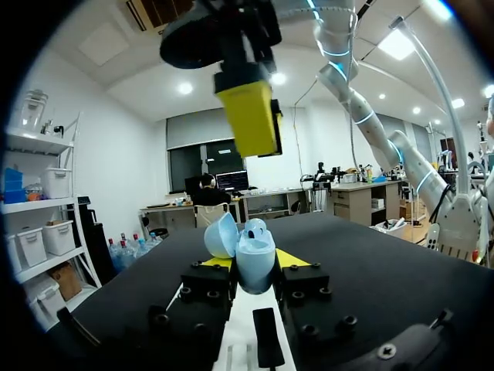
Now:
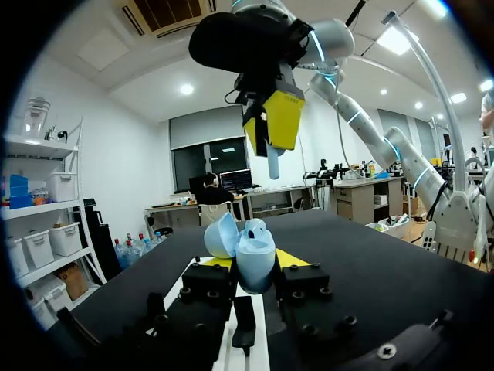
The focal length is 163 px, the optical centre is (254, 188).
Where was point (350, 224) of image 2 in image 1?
[351, 225]
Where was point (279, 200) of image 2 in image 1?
[275, 203]
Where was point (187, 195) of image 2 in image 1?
[183, 195]
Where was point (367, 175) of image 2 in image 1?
[364, 179]
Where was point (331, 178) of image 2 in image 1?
[328, 182]
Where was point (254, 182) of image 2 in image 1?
[250, 184]
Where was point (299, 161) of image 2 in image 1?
[295, 164]
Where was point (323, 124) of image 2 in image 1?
[322, 127]
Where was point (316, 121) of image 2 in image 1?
[314, 124]
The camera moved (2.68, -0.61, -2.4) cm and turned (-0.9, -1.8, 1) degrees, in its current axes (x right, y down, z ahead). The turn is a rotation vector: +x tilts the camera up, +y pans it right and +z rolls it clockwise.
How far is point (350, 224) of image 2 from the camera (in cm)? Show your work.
Same point in image 1: (351, 225)
Lens distortion: too large to triangulate
Estimated depth ≈ 44.3 cm
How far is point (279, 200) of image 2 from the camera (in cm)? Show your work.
Same point in image 1: (275, 203)
Lens distortion: small
Corrected for the turn = (275, 203) rotated by (0.9, 1.8, -1) degrees = (280, 200)
Shift in x = 280 - 279 = 1 px, too small to triangulate
Estimated depth ≈ 284.8 cm
